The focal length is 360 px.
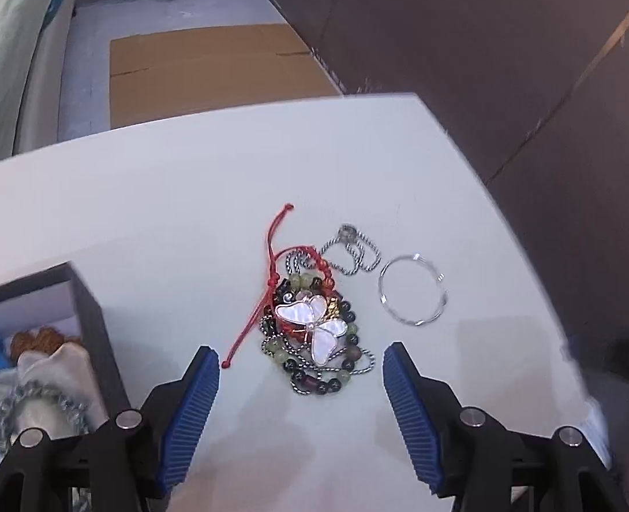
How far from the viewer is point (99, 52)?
88.5 cm

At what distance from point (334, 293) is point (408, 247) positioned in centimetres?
7.6

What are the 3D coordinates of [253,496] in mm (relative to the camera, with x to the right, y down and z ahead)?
(-31, 127, 154)

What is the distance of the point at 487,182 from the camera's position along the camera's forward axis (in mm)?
673

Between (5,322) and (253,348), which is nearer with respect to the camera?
(5,322)

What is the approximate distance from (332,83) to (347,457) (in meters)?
1.107

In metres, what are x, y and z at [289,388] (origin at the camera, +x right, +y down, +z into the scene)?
(-0.014, 0.073, 0.188)

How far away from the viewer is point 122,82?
0.845 metres

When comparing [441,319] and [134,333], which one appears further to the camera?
[441,319]

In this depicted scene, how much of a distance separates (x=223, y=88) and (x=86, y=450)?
1.034m

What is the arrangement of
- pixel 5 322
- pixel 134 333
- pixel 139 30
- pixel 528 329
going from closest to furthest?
pixel 5 322, pixel 134 333, pixel 528 329, pixel 139 30

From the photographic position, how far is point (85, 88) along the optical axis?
0.801 metres

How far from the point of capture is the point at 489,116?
61.9 cm

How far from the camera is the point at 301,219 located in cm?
24.1

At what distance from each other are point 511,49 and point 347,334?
0.639 m

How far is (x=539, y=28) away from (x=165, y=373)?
28.56 inches

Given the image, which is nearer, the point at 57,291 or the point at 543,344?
the point at 57,291

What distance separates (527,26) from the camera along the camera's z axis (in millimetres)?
460

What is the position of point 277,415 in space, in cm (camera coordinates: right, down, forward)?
(-1.9, 8.7, 17.9)

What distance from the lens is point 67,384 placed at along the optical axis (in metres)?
0.129

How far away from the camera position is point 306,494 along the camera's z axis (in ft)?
0.527

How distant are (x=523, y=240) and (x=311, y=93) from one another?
0.733 metres

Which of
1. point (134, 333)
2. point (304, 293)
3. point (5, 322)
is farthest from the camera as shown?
point (304, 293)
